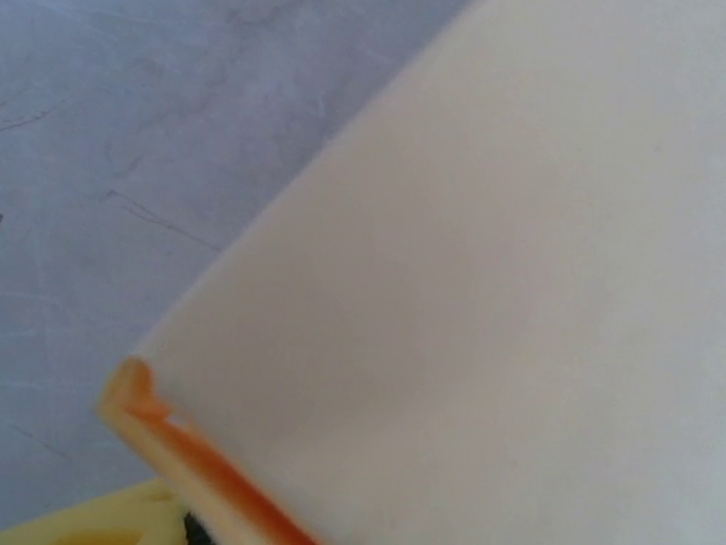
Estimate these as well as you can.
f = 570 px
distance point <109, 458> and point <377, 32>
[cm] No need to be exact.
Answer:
14 cm
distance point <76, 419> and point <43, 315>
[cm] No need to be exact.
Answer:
2 cm
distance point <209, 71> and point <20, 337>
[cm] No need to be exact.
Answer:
8 cm
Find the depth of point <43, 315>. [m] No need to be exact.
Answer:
0.12 m
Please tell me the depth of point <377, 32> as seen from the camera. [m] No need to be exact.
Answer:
0.17 m
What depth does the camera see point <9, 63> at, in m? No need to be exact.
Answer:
0.13 m
